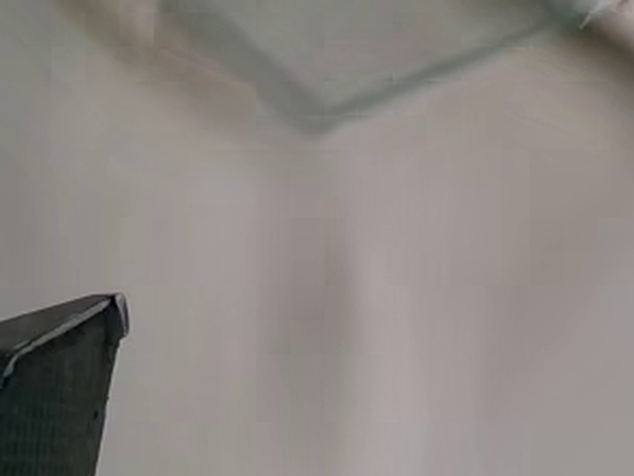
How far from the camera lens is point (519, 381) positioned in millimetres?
197

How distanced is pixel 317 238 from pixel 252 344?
4.0 centimetres

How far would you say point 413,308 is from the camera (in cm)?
21.1

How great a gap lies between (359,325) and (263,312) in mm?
23

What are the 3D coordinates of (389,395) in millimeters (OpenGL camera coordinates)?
(17, -36, -191)

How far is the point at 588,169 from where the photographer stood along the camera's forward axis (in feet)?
0.88

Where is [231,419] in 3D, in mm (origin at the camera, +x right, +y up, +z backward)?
(-18, -38, -179)

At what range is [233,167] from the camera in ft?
0.77

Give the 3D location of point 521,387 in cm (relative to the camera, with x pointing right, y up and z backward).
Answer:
(4.9, -3.5, -19.6)

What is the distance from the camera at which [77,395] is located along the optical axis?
8.9cm

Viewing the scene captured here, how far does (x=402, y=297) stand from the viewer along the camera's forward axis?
0.21m

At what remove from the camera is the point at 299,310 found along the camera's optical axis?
20.4 centimetres

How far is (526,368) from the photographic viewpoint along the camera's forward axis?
20.0cm

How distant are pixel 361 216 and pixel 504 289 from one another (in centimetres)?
4.3

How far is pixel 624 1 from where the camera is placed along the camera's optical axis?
275mm
